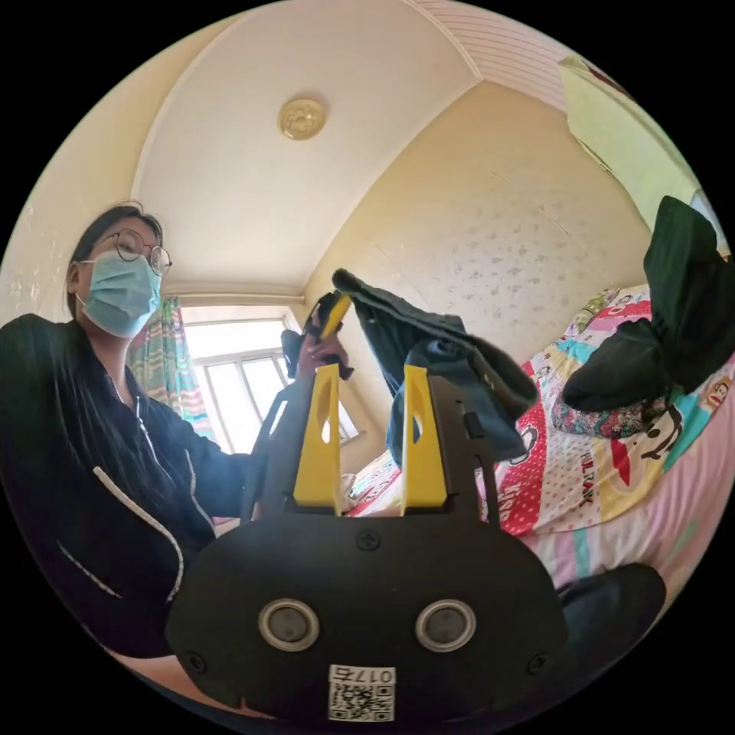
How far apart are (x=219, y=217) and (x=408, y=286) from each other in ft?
6.86

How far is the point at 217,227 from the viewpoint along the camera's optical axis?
1570mm

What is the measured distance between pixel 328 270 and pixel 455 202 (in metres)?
1.83

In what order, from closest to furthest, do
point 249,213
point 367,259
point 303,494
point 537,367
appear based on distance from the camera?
point 303,494 → point 537,367 → point 249,213 → point 367,259

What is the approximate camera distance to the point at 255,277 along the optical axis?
2505 mm

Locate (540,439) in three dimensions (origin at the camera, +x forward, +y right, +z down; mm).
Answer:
(488, 499, 186)

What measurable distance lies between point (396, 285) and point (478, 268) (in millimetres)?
858

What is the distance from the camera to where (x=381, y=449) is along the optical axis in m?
2.50

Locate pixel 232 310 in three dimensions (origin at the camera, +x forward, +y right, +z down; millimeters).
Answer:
(2436, -1782, -849)

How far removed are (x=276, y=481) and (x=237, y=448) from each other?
2.25m

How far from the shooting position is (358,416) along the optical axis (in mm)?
2735

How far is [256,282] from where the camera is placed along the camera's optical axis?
8.541ft

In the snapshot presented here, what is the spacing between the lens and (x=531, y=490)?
1.098ft

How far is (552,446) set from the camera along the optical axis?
0.42 metres

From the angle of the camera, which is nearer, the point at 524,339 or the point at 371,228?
the point at 524,339

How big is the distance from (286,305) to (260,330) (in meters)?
0.54

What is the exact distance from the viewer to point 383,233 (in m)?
2.10

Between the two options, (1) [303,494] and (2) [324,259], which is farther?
(2) [324,259]

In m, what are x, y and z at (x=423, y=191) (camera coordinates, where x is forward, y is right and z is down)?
(1.684, 0.561, -1.866)

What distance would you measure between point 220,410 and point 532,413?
8.123 ft

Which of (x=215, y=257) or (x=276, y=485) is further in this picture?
(x=215, y=257)

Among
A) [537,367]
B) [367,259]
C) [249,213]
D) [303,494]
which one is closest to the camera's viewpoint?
[303,494]

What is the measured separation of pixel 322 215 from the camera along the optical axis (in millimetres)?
2146
